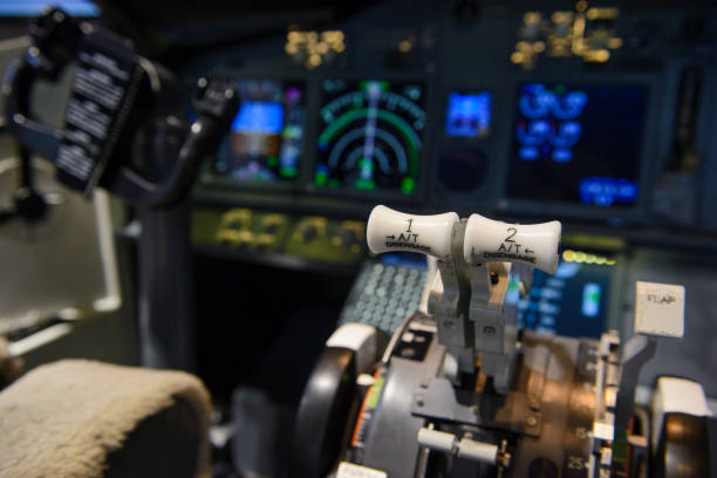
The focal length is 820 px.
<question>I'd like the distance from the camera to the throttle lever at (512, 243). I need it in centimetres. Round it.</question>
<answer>60 cm</answer>
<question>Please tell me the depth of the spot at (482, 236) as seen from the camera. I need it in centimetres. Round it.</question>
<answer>60 cm</answer>
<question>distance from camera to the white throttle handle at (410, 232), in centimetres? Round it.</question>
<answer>62 cm</answer>
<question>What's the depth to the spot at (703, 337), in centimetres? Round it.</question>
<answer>77 cm</answer>
